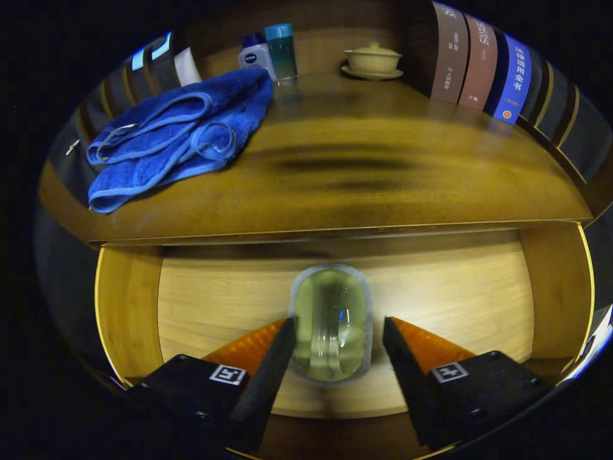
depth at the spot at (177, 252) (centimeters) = 24.3
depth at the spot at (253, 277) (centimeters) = 20.9
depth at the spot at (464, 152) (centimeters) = 10.3
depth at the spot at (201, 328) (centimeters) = 18.9
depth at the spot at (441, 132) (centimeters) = 11.7
